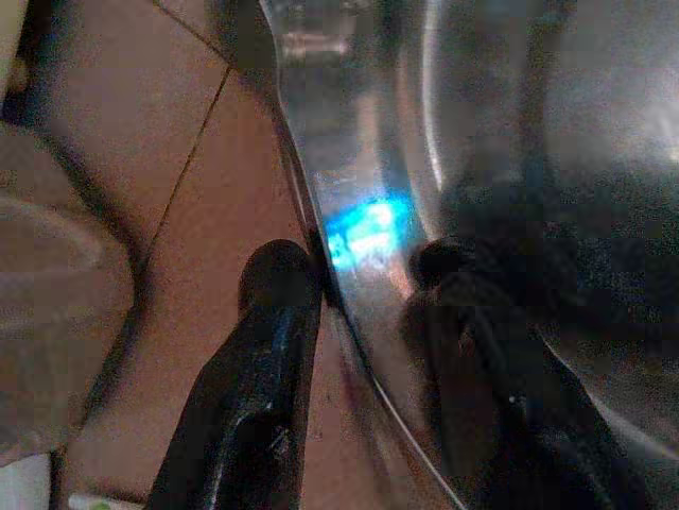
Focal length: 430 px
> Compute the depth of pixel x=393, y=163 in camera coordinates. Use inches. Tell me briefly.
Pixel x=393, y=163 lies at roughly 4.6 inches from the camera.
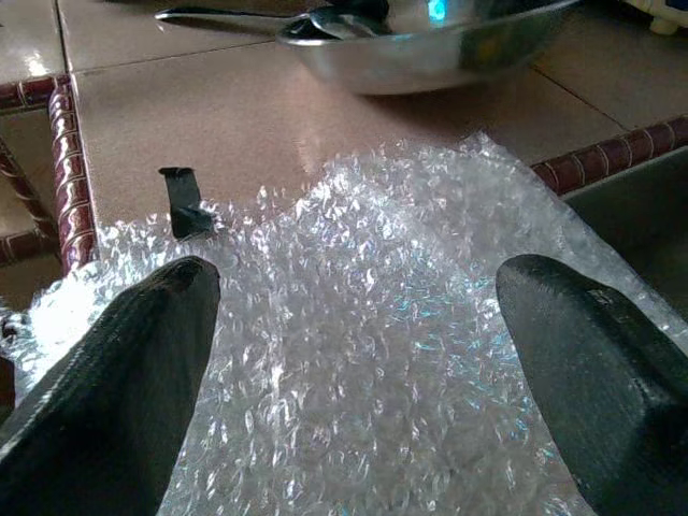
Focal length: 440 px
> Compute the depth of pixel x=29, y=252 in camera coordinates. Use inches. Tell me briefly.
Pixel x=29, y=252 lies at roughly 13.3 inches from the camera.
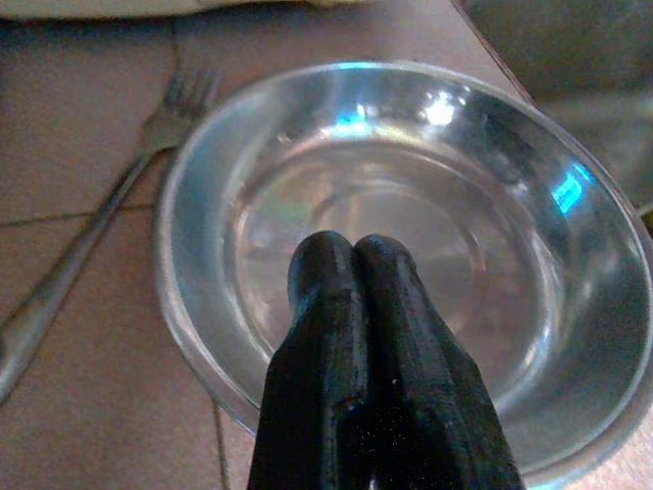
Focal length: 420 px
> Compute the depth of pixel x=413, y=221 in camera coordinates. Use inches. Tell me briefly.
Pixel x=413, y=221 lies at roughly 7.2 inches from the camera.
